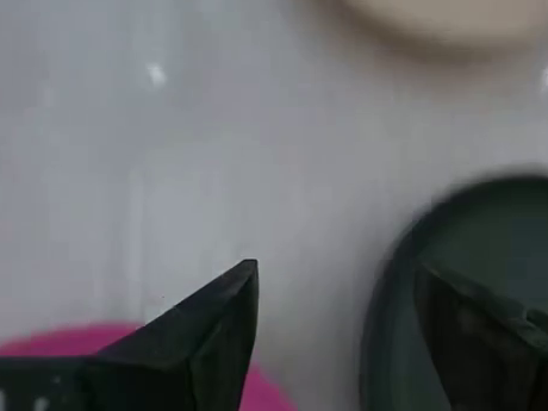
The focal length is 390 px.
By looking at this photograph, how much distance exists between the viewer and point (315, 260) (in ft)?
0.611

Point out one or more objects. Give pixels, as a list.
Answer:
- magenta plate (61, 352)

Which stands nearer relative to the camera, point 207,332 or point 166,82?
point 207,332

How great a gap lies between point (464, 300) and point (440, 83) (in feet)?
0.602

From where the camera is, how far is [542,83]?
0.760 ft

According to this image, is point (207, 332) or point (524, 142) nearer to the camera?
point (207, 332)

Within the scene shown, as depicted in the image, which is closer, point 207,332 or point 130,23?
point 207,332

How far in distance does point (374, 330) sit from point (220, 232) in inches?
3.40

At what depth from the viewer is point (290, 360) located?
0.569 feet

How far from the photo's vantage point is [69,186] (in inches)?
7.13

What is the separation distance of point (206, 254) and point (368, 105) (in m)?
0.118

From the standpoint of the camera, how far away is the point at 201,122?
0.196 m

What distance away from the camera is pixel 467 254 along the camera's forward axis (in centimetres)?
19.4

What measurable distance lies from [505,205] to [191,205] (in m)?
0.169

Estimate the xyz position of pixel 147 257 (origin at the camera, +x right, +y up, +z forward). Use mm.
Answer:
(-57, -24, 177)

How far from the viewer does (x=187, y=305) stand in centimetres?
7.6

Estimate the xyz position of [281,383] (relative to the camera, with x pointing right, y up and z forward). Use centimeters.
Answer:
(0.4, -7.9, 17.0)

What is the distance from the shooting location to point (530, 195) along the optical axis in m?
0.208
